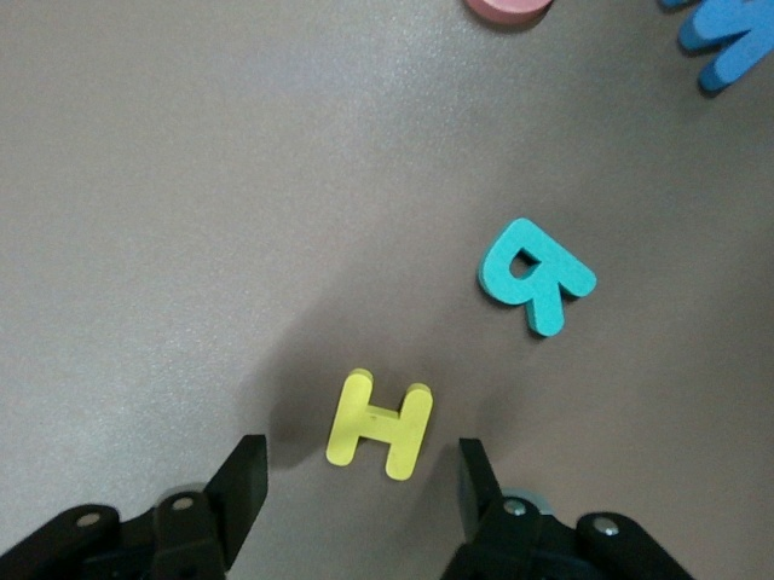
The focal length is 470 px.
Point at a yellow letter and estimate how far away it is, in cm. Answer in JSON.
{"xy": [358, 419], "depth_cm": 15.1}
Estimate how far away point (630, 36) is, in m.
0.146
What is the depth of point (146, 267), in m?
0.152
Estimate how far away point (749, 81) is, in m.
0.148
